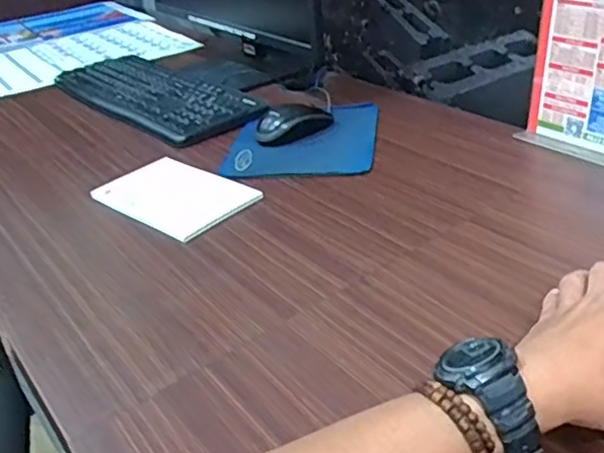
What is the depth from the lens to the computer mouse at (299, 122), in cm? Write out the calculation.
Opposite edges: (255, 136), (332, 115)
Physical size across the view ≈ 10.1 cm
Size in the image = √((332 − 255)² + (136 − 115)²) = 80 px
Focal length ≈ 650 px
Distance = focal length × physical size / size in the image = 650 × 10.1 / 80 = 82.1 cm
